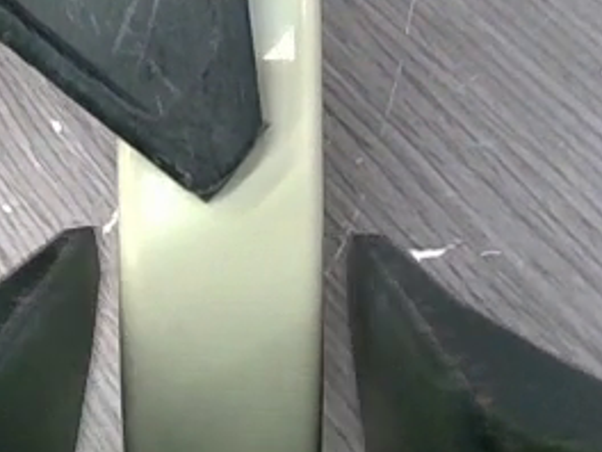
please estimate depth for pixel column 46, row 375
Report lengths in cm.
around 10.8 centimetres

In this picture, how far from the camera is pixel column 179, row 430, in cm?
around 12.7 centimetres

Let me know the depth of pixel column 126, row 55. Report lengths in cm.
around 10.9 centimetres

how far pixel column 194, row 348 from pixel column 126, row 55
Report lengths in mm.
around 42 millimetres

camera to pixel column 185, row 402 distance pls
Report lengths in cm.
around 12.7 centimetres

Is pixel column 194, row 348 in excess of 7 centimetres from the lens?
yes

